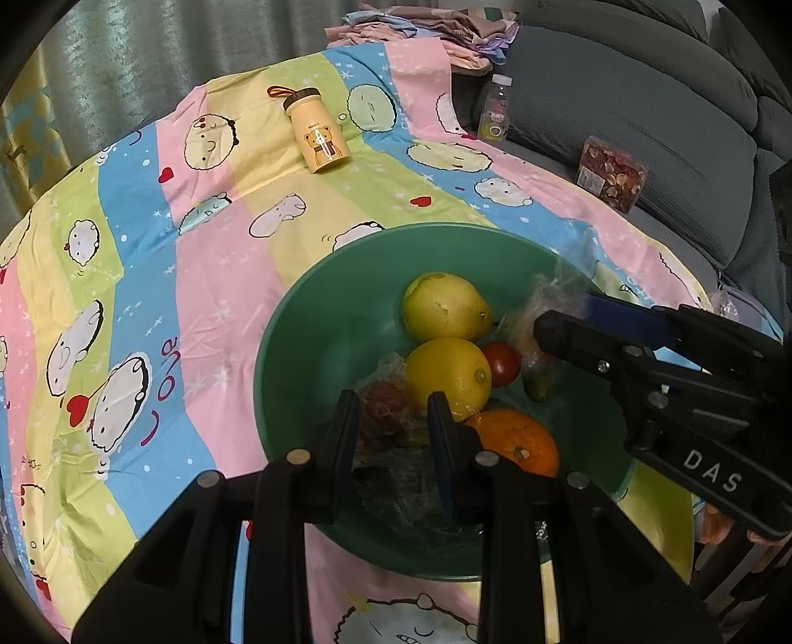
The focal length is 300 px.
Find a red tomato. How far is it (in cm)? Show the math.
Location: (501, 363)
Endpoints: (496, 341), (510, 384)
Size in the image = √((510 - 496)² + (384 - 341)²) = 45 px
Physical size ≈ 3.1 cm
Distance = focal length · physical size / size in the image = 300 · 3.1 / 45 = 20.7 cm
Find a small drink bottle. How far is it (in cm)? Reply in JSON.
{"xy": [495, 107], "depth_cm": 48.9}
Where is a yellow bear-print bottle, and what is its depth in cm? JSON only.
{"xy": [317, 132], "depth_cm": 37.7}
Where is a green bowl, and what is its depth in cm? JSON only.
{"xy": [317, 317], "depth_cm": 18.1}
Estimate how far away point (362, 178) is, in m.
0.399
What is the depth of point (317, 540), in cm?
13.6
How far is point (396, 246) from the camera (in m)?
0.203
